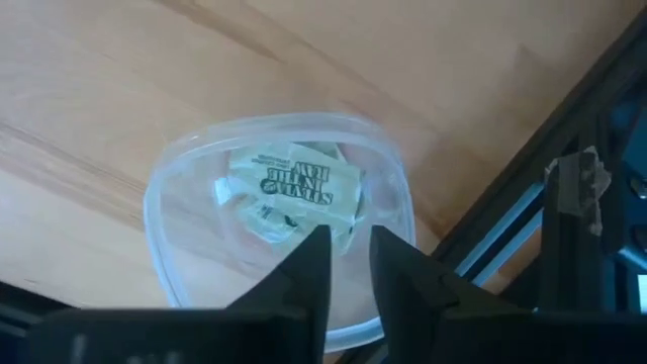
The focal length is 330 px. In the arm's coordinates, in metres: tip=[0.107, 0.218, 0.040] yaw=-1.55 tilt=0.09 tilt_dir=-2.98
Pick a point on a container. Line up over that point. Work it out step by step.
Container: at (214, 258)
Spot straight below the gripper: (347, 187)
Offset right in the picture ≈ -0.070 m
Offset up in the picture ≈ -0.054 m
Picture right, in the arm's axes = (cos(yaw), sin(yaw)) = (cos(-1.55), sin(-1.55)) = (0.021, -1.000)
Picture up, in the arm's axes = (-sin(yaw), cos(yaw)) = (1.000, 0.021)
Move = offset right × picture right + offset up × picture up = -0.070 × (0.021, -1.000) + (-0.054) × (1.000, 0.021) = (-0.055, 0.069) m
Target = tip + move = (0.107, 0.218) + (-0.055, 0.069) = (0.052, 0.287) m
Length of the move = √((-0.055)² + 0.069²) = 0.088 m
Lined up before moving (within 0.02 m)? 0.088 ≥ 0.02, so no
